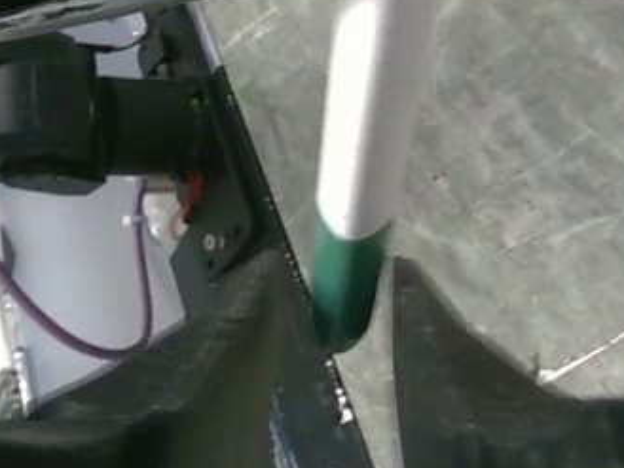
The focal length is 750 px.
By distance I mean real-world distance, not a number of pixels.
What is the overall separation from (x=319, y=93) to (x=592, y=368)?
20.3 centimetres

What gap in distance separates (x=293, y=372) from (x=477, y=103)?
19.2 cm

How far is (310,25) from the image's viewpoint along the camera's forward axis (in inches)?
15.71

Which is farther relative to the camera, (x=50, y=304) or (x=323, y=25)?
(x=50, y=304)

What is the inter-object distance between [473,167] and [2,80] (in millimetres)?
249

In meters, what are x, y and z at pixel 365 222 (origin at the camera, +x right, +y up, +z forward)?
(0.008, 0.002, 0.108)

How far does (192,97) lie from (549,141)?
264mm

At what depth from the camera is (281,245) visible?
0.427 meters

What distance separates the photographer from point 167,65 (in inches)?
20.13

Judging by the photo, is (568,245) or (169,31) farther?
(169,31)

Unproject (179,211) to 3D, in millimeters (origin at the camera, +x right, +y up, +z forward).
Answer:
(-89, 16, 509)

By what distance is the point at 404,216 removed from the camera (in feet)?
1.132

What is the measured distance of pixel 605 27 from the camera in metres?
0.255

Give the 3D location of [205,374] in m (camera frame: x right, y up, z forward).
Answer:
(-0.013, -0.017, 0.094)

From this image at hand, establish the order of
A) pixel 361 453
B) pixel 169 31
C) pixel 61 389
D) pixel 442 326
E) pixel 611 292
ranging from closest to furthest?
pixel 442 326
pixel 611 292
pixel 361 453
pixel 169 31
pixel 61 389

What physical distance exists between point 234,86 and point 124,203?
0.187 meters

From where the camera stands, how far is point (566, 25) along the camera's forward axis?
0.268 meters

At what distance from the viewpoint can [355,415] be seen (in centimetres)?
38.1

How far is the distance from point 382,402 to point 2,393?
2.242ft

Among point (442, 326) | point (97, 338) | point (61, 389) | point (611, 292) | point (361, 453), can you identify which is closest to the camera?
point (442, 326)

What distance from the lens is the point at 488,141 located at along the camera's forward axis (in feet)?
0.990

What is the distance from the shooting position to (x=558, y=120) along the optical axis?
10.78 inches
